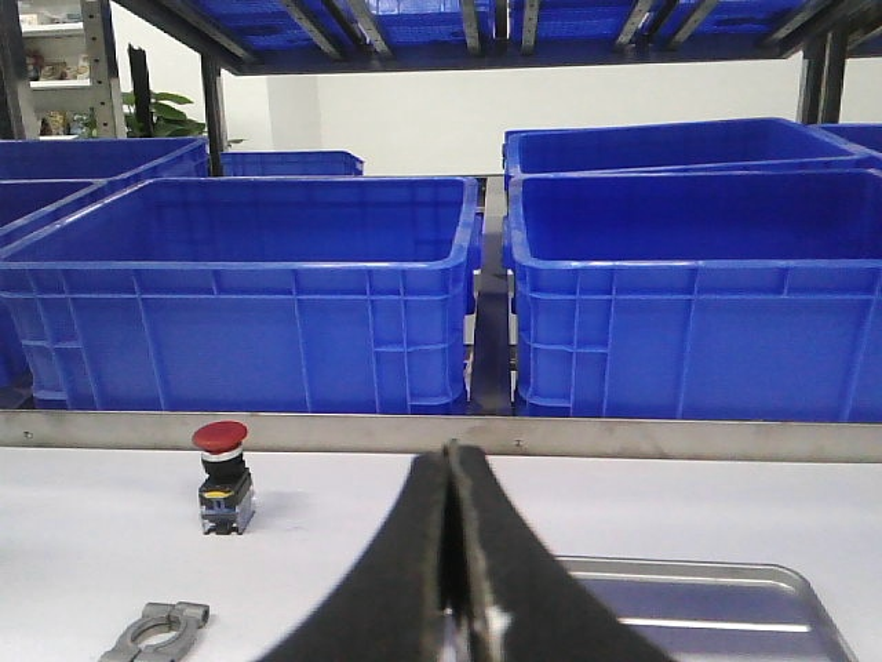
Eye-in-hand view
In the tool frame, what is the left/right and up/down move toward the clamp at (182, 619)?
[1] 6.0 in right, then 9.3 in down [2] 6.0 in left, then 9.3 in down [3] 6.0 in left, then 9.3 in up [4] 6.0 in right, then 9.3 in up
2

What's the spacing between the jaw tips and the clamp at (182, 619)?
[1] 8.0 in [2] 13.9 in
2

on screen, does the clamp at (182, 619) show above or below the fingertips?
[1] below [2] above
1

